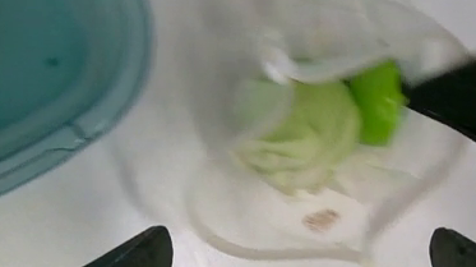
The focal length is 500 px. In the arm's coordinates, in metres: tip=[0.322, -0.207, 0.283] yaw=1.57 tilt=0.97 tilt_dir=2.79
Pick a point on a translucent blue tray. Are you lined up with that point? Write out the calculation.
Translucent blue tray: at (51, 60)
Spot straight below the gripper: (147, 203)
Gap right in the image: about -0.070 m
Gap up in the image: about 0.104 m
Image right, in the arm's axes = (cos(yaw), sin(yaw)) = (cos(1.57), sin(1.57)) = (0.001, 1.000)
Image up, in the arm's axes = (-sin(yaw), cos(yaw)) = (-1.000, 0.001)
Move = gap right * image right + gap up * image up = -0.070 * (0.001, 1.000) + 0.104 * (-1.000, 0.001) = (-0.104, -0.070) m
New position = tip + move = (0.322, -0.207) + (-0.104, -0.070) = (0.218, -0.277) m
Distance to move = sqrt((-0.104)^2 + (-0.070)^2) = 0.125 m
Lined up (within 0.02 m)? 0.125 >= 0.02, so no
